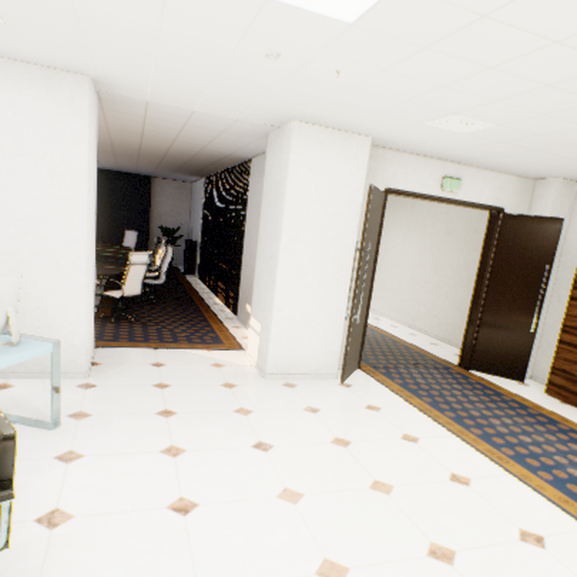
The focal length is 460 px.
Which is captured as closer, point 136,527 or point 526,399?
point 136,527

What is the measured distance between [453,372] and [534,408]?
4.62 ft

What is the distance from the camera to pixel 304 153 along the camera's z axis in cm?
536

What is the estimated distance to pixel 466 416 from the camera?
5041mm

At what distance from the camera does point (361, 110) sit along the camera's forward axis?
4479 mm

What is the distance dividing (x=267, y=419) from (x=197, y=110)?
3512 mm

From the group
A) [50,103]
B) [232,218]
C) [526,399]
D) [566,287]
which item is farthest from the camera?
[232,218]

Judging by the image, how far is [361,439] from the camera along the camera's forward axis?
13.7ft

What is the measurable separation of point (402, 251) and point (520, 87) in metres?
7.64

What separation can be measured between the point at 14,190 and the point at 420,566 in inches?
185

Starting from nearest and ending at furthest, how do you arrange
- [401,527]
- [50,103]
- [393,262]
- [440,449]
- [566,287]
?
[401,527]
[440,449]
[50,103]
[566,287]
[393,262]

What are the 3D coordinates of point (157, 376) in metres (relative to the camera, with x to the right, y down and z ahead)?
(-1.51, 1.05, 5.25)

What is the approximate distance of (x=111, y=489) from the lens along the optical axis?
9.79 ft

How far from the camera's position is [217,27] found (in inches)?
120

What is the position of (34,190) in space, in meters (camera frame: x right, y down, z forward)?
(-2.43, -0.92, 4.58)

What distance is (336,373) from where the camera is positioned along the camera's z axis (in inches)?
234

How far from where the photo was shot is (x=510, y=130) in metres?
4.46

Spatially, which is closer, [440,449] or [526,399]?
[440,449]

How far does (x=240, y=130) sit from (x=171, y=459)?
4.35 meters

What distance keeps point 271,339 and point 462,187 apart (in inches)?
138

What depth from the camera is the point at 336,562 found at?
8.18 ft

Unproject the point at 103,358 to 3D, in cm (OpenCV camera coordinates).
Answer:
(-231, 90, 570)

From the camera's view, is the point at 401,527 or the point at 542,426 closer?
the point at 401,527
